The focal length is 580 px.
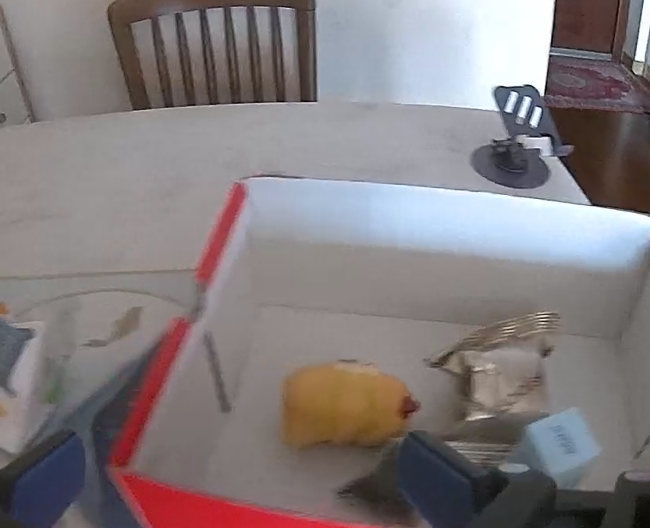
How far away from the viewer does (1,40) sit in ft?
3.78

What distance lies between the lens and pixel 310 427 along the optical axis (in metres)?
0.32

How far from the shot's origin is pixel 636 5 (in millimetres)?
2544

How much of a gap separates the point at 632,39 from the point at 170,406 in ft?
10.64

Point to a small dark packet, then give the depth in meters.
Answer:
[375, 489], 0.299 meters

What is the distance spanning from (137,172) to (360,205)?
0.31 meters

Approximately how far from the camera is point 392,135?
62.1 cm

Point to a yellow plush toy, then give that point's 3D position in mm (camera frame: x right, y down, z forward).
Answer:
(346, 402), at (13, 76, 312)

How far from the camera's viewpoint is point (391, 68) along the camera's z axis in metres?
1.32

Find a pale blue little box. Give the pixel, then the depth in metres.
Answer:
(562, 446), 0.251 metres

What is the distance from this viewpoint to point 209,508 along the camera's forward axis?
0.681 ft

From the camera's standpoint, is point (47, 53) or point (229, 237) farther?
point (47, 53)

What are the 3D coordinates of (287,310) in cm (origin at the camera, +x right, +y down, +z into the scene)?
(-2.7, 3.3, 42.2)

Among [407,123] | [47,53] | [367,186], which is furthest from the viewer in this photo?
[47,53]

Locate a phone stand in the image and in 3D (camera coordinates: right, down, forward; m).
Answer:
(520, 132), at (0.186, -0.125, 0.518)

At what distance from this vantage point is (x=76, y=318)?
424 millimetres

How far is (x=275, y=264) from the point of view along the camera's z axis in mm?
398

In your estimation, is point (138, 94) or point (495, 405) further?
point (138, 94)

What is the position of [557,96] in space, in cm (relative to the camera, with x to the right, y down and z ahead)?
(107.4, -76.7, 242.8)

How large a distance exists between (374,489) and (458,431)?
0.06 metres

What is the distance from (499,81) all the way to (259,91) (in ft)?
1.91

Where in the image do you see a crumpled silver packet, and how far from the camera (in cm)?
[499, 371], 32.0 cm
